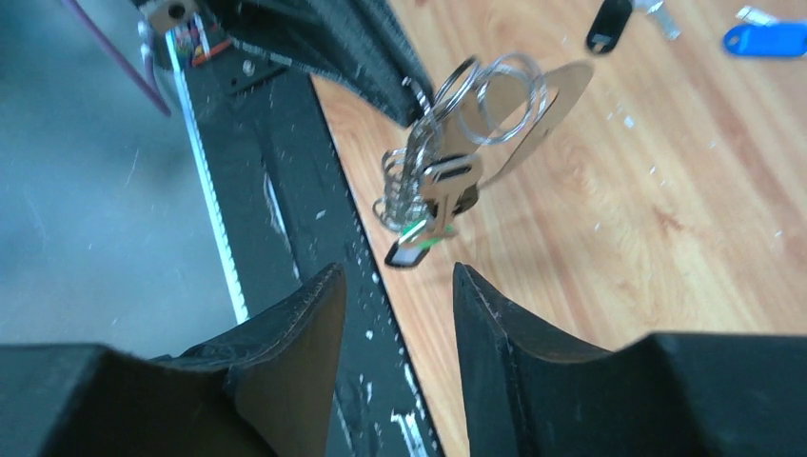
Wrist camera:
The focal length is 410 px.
After the gripper moves 10 cm in its pointing direction, are the fingertips beyond the point level with the silver key near (662, 19)?
Options: No | Yes
Answer: No
what side of the silver key near (662, 19) is the gripper on, horizontally speaking, in this image?
Options: left | right
Answer: left
Seen in this image, does the blue-tagged key near (777, 40) lie right or left of the gripper?
Options: left | right
Answer: right
